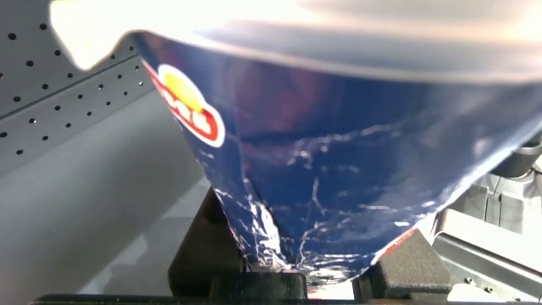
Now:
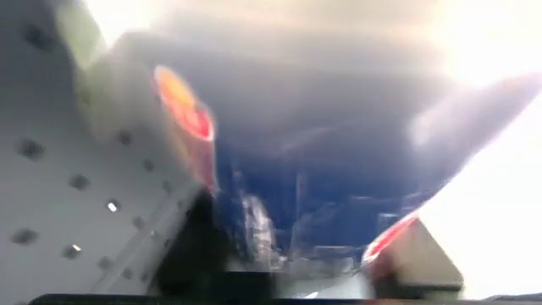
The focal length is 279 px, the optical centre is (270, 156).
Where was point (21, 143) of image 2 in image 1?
out of view
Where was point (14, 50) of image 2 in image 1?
out of view
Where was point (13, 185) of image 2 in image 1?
out of view
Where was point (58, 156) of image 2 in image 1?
out of view
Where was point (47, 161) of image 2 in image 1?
out of view
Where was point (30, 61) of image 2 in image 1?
out of view
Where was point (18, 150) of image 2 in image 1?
out of view
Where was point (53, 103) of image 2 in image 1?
out of view
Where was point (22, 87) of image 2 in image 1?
out of view
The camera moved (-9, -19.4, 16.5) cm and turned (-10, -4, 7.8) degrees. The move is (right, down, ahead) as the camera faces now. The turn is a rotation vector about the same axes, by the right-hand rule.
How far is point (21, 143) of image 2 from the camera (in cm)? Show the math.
Same point in image 1: out of view, so can't triangulate
Depth ≈ 8.6 cm
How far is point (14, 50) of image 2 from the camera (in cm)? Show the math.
Same point in image 1: out of view, so can't triangulate
Depth ≈ 7.5 cm
